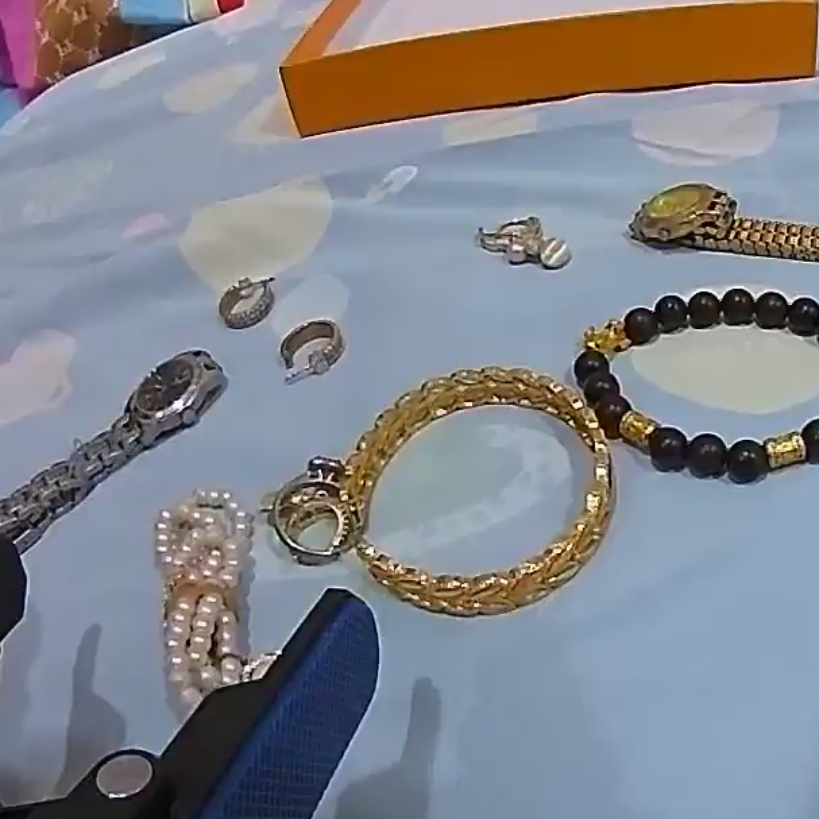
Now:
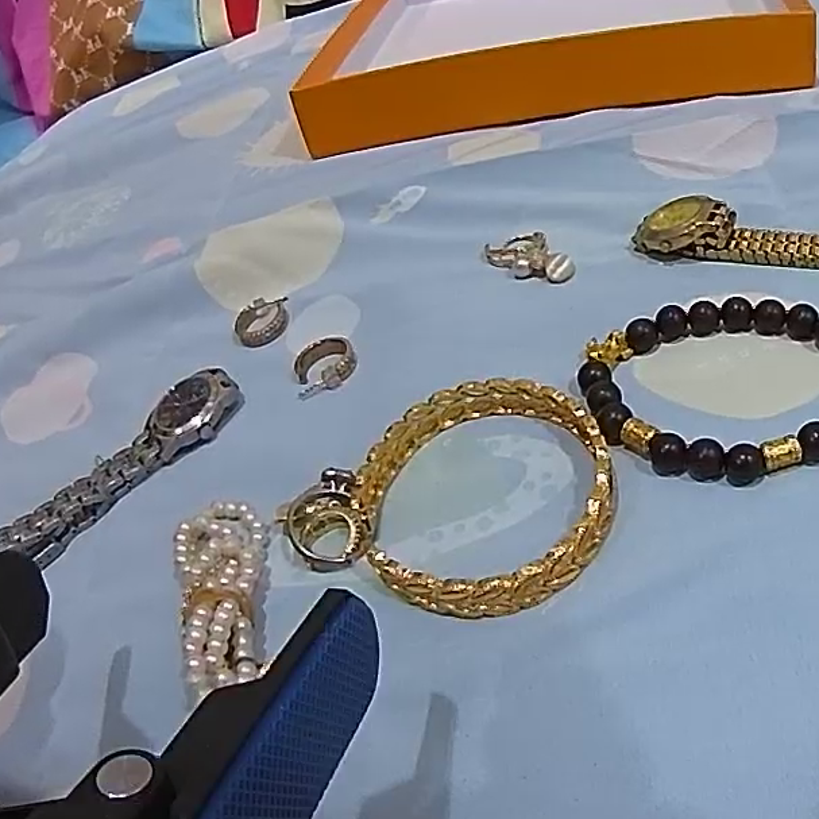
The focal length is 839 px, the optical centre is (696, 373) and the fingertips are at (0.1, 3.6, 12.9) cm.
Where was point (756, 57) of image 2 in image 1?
[755, 44]
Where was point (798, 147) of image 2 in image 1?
[799, 137]
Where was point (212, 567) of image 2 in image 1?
[194, 558]
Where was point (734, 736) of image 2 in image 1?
[746, 738]
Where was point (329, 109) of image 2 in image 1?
[319, 86]
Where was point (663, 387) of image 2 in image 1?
[663, 380]
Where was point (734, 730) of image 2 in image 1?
[746, 733]
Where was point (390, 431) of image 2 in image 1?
[381, 418]
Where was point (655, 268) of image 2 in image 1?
[653, 257]
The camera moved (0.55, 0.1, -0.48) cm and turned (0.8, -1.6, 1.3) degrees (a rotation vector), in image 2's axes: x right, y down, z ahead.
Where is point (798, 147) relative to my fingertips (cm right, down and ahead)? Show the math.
Same point in image 1: (799, 137)
Lens distortion: small
Without the rotation = (799, 137) rotated by (-0.8, 1.6, -1.3) degrees = (817, 146)
Shift in x = 817 − 798 = 19 px
Pixels from centre = 817 − 696 = 121 px
Depth = (focal length × move right − pixels from centre × move ahead) / shift = (839 × 0.55 − 121 × (-0.48)) / 19 = (461.45 − (-58.08)) / 19 = 519.53 / 19 = 27.3 cm
Right of the camera ≈ 3.4 cm
Down from the camera ≈ -7.6 cm
Offset = (right, down, depth) − fingertips = (3.4, -7.6, 27.3) − (0.1, 3.6, 12.9) = (3.3, -11.2, 14.4) cm
Between the fingers? no
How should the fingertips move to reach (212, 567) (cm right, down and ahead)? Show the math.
Same point in image 1: (194, 558)
Lens distortion: too large to triangulate
Estimated depth ≈ 15.6 cm
Right of the camera ≈ -10.4 cm
Down from the camera ≈ 4.2 cm
Offset = (right, down, depth) − fingertips = (-10.4, 4.2, 15.6) − (0.1, 3.6, 12.9) = (-10.5, 0.6, 2.7) cm
Between the fingers? no
